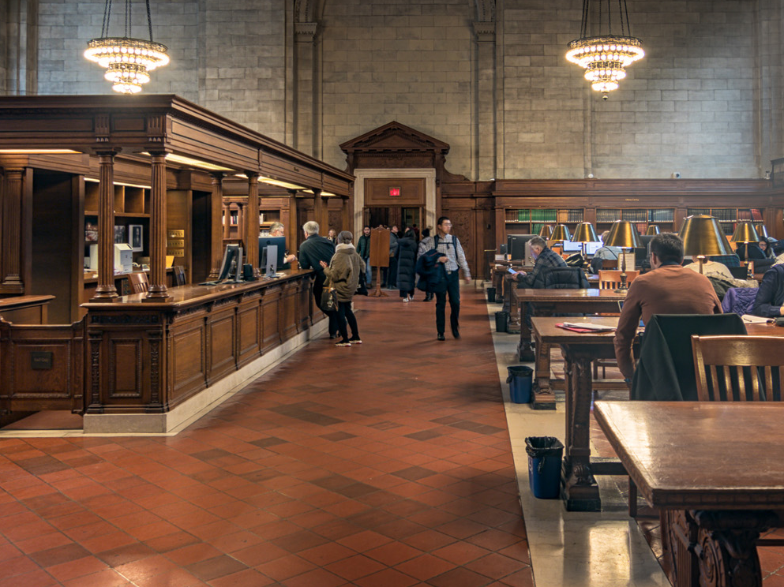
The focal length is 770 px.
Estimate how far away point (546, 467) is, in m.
3.961
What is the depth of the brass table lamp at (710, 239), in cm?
503.1
